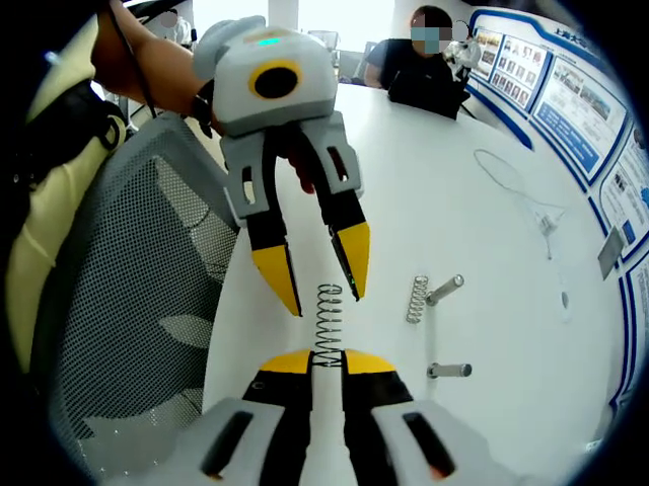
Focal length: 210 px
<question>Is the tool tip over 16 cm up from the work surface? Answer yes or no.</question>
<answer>no</answer>
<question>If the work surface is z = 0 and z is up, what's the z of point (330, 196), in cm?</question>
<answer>11.2 cm</answer>
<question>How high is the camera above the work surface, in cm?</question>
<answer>20.7 cm</answer>
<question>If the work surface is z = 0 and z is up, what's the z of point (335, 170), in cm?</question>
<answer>12.0 cm</answer>
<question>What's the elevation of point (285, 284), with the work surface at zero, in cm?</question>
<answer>8.7 cm</answer>
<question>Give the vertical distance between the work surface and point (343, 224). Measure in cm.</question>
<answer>10.4 cm</answer>
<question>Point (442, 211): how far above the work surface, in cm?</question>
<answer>0.0 cm</answer>
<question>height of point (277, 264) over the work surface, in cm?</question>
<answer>9.4 cm</answer>
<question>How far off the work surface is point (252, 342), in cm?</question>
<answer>0.0 cm</answer>
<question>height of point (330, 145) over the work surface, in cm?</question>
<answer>12.9 cm</answer>
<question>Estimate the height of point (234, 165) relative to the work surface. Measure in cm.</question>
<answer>12.5 cm</answer>
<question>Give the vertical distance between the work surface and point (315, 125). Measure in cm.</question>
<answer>13.7 cm</answer>
